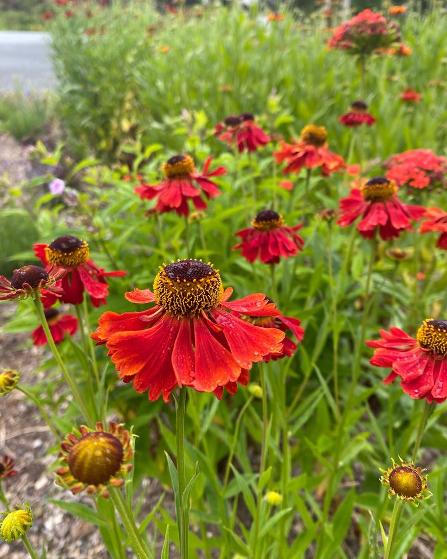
what is distance of the red helenium flower near column 187, row 334 to the camera
Give it in cm. Answer in JSON.
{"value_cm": 20.5}
The blurred red flower near column 182, row 185 is less than 70 cm from camera, true? Answer in JSON.
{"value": true}
Quick sanity check: the tall green stalk near column 60, row 361 more than 9 cm out from the camera? Answer in JSON.
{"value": true}
